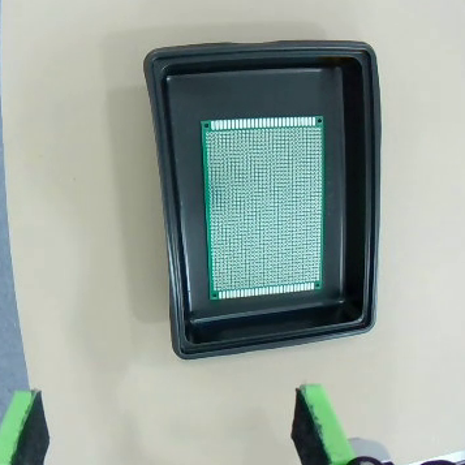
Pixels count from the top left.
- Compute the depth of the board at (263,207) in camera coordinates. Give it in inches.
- 11.8 inches, roughly.
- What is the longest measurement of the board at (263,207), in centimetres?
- Probably 11.9 centimetres.
